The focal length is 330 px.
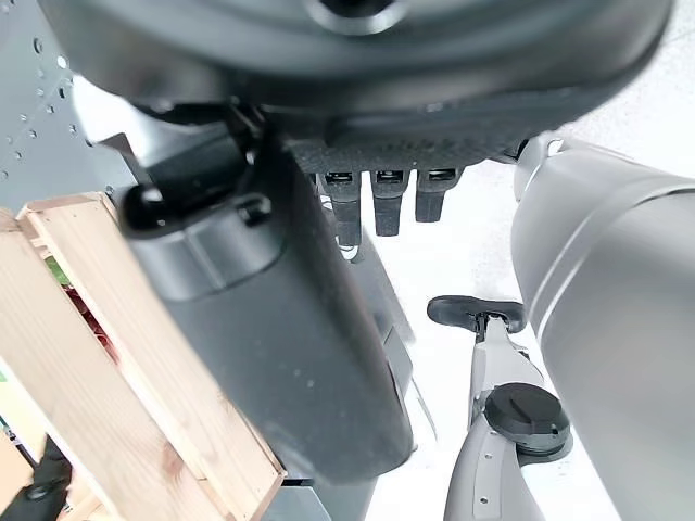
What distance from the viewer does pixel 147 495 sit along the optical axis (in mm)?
277

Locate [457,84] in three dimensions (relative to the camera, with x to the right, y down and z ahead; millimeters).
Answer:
(15, -26, 46)

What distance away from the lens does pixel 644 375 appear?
15.3 centimetres

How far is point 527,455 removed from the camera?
0.351m

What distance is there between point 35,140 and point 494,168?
62.0cm

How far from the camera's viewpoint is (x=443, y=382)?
73.8 cm

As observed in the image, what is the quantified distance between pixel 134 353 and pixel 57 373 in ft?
0.188

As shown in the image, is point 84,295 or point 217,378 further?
point 84,295

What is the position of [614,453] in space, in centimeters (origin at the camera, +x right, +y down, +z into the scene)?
(13.7, 9.4, 16.6)

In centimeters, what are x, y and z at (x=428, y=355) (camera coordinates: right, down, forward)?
(18.0, 19.0, 72.8)

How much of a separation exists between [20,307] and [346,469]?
1.008 ft

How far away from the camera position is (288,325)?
0.204 feet

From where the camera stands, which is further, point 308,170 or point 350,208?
point 350,208

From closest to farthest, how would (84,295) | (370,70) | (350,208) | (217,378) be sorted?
(370,70) < (217,378) < (350,208) < (84,295)

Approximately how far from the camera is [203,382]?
34.4 centimetres

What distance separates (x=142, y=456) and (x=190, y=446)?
0.043 meters

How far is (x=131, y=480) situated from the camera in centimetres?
27.3

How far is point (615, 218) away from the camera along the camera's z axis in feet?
0.555

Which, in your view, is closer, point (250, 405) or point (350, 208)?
point (250, 405)

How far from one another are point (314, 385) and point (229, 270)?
34 millimetres

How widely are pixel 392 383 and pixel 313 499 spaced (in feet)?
1.240

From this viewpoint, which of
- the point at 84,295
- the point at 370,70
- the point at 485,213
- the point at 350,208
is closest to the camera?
the point at 370,70

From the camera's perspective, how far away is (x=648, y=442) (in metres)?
0.147
